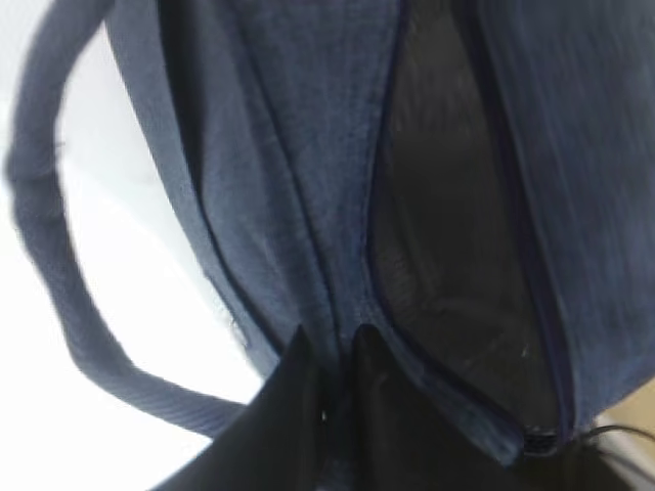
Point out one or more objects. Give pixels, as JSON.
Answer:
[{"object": "bag", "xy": [288, 153]}]

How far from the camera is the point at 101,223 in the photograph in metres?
0.272

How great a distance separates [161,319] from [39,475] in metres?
0.101

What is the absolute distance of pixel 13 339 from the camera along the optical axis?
0.264 metres

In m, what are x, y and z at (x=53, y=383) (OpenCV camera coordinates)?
(-0.145, 0.082, 0.269)

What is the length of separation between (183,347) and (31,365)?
0.077 meters

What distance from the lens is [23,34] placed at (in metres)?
0.259

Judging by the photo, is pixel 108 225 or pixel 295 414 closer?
pixel 295 414

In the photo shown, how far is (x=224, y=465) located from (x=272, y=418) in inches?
0.54

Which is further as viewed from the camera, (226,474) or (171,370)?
(171,370)

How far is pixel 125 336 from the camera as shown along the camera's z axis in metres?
0.276

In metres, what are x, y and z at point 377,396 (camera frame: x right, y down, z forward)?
(0.008, 0.028, 0.086)

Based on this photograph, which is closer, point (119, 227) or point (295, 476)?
point (295, 476)

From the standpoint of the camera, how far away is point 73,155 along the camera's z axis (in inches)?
10.57

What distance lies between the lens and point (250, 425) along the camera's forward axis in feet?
0.253

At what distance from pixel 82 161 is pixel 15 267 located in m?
0.064

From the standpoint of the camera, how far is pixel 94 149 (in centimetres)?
27.1

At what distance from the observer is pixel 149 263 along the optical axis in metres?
0.279
